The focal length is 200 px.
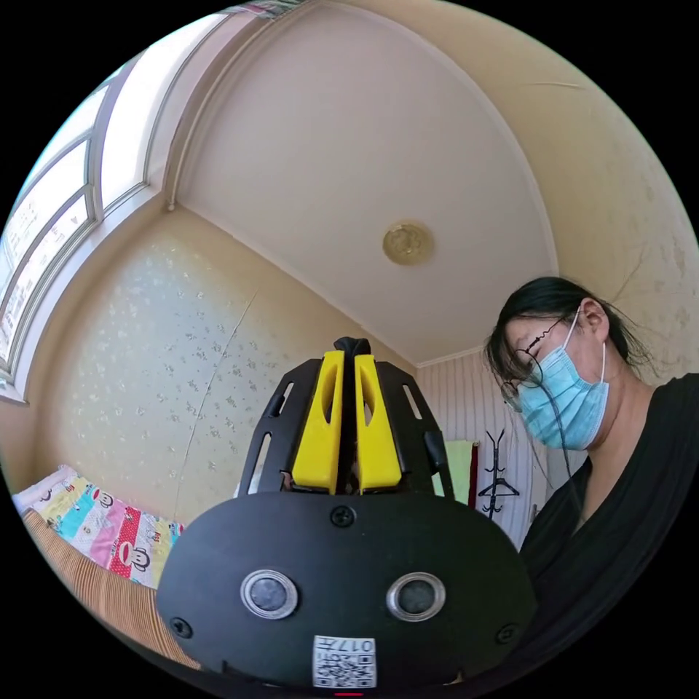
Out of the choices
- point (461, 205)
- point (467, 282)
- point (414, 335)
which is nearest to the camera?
point (461, 205)

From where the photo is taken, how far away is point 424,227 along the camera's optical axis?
4.952 feet

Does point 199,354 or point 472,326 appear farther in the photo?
point 472,326

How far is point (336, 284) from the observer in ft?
7.240

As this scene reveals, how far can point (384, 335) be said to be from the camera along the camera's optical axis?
2823mm

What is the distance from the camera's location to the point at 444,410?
2679 mm

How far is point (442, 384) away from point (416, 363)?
57.5 cm

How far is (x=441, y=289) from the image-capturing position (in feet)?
6.667

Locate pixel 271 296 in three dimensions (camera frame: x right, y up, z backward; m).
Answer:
(-0.826, 0.602, -1.954)

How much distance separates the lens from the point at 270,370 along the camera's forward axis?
1.769 m

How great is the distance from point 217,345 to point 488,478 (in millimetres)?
3044

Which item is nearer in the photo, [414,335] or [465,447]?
[465,447]

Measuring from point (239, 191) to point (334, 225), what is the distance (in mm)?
996

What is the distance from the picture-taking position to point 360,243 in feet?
5.741

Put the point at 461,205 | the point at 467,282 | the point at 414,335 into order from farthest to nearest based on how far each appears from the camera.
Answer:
the point at 414,335, the point at 467,282, the point at 461,205

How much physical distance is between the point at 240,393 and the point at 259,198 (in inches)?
69.13

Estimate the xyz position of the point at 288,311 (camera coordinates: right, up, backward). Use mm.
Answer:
(-667, 462, -2048)

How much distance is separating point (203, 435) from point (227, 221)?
203.4 cm

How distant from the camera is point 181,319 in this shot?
132.3cm

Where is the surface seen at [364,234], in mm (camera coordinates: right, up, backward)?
(107, 1096, -1660)

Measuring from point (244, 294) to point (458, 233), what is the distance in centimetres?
205.6

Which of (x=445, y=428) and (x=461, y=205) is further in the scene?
(x=445, y=428)

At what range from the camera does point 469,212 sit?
1299mm
